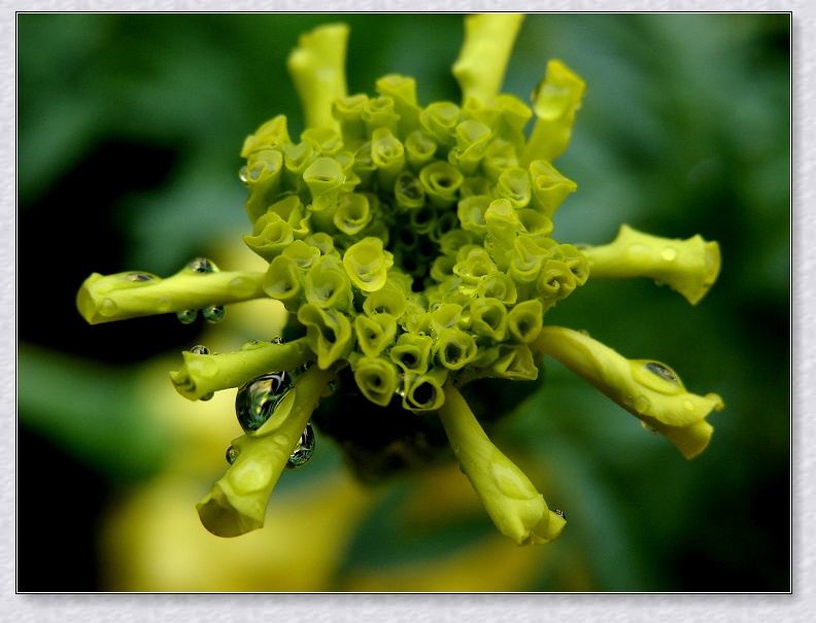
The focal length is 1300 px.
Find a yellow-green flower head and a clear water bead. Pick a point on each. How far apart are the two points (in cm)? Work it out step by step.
Yellow-green flower head: pixel (412, 272), depth: about 7.9 cm
Clear water bead: pixel (261, 399), depth: about 7.6 cm
Difference across the image: about 1.2 cm
Depth difference = 7.9 - 7.6 = 0.3 cm
Distance = sqrt(difference across the image^2 + depth difference^2) = sqrt(1.2^2 + 0.3^2) = 1.2 cm
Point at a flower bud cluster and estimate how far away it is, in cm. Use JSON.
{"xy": [411, 239], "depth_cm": 7.9}
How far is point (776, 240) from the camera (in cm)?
10.3
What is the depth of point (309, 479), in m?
0.103
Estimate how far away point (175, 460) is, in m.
0.110
